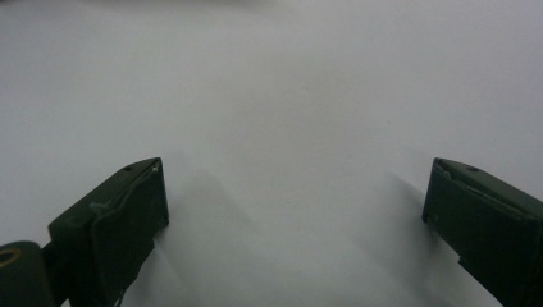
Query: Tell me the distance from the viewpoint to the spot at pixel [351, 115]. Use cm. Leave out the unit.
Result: 12.0
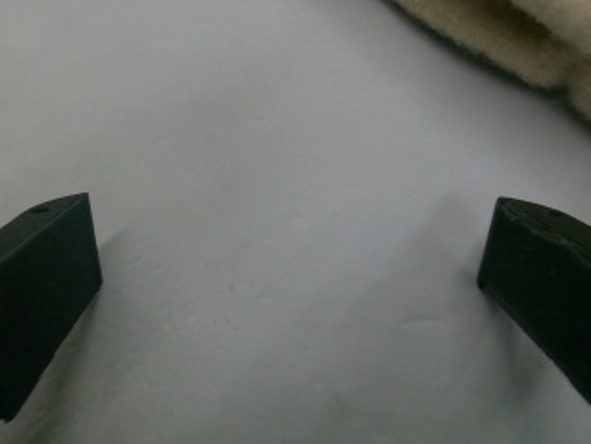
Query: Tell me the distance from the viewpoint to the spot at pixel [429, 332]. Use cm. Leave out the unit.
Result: 9.7
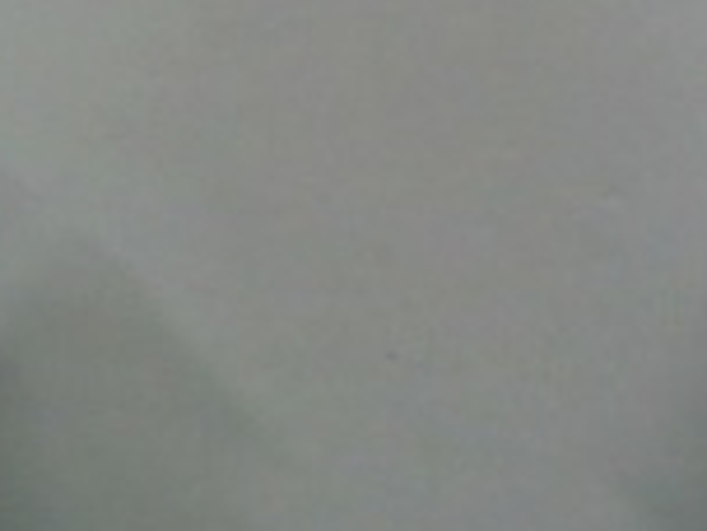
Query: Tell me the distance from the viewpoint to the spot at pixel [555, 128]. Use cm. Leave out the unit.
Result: 11.5
